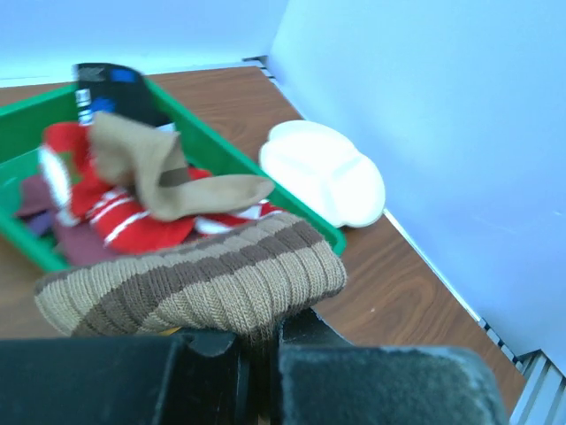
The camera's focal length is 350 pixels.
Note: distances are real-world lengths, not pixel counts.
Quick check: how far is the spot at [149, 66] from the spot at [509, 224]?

62.2 cm.

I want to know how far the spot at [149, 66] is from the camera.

57.8 cm.

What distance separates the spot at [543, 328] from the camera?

51.1 cm.

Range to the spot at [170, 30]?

56.0 cm.

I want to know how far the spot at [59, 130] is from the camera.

29.9 cm.

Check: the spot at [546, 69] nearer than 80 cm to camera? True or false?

True.

